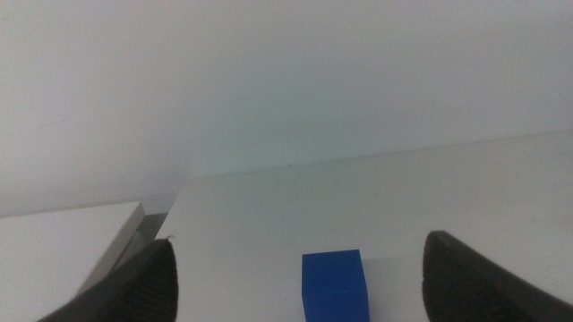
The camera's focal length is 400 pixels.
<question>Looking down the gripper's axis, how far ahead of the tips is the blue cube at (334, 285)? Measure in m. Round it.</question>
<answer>0.16 metres</answer>
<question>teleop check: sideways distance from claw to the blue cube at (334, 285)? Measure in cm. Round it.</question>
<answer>Right: 3 centimetres</answer>
